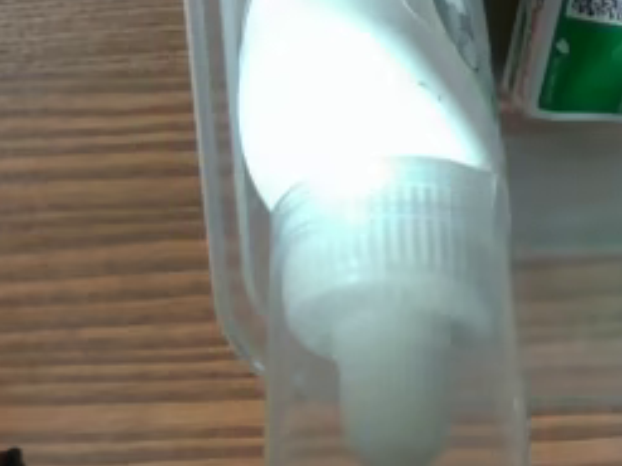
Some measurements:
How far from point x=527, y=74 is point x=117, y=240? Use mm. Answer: Around 116 millimetres.
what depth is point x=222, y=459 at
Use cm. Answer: That's 25.4 centimetres.
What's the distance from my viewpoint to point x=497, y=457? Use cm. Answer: It's about 8.5 centimetres away.
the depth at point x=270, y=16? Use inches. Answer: Point x=270, y=16 sits about 3.6 inches away.
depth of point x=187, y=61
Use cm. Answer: Looks like 19.8 centimetres.
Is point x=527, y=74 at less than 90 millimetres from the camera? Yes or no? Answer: No.
